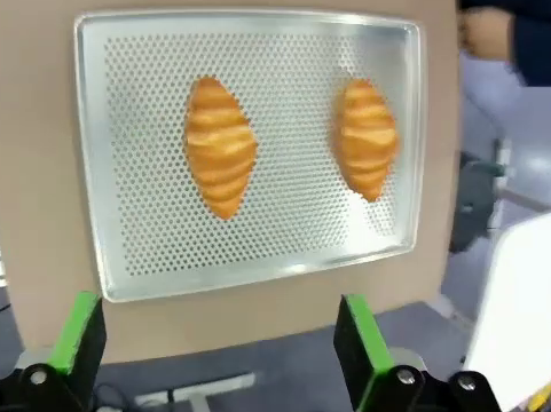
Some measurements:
To fit around the croissant at (219, 137), the fingers should spread 69 mm.
Judging by eye, the perforated metal tray at (285, 61) is 437 mm from the camera.
Measured from the camera, the croissant at (219, 137) is 393 mm away.
At full length, the croissant at (219, 137) measures close to 135 mm.
